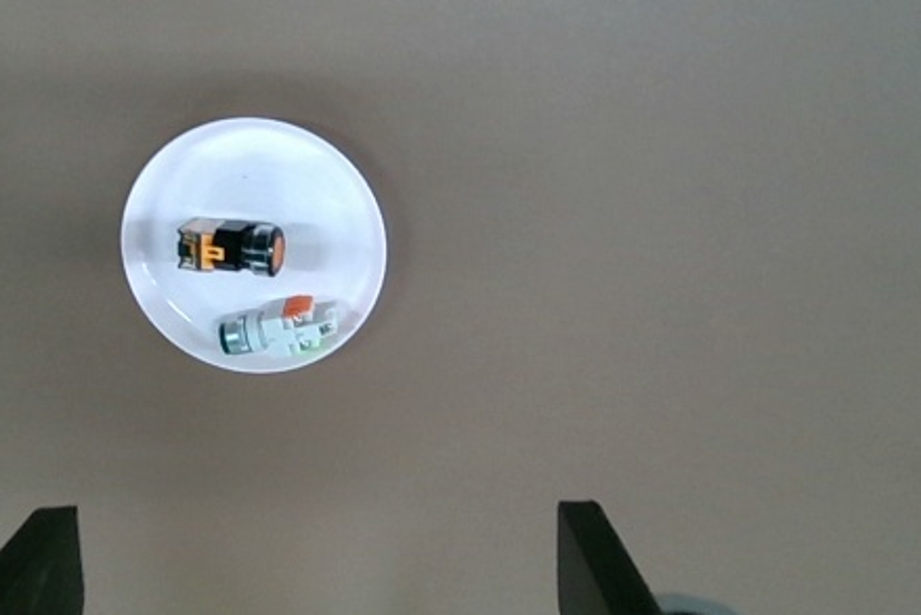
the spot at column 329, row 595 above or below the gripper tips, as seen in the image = below
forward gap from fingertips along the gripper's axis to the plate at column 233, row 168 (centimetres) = 40.8
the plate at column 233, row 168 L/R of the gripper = left
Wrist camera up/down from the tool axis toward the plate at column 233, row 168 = up
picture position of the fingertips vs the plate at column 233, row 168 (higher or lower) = lower
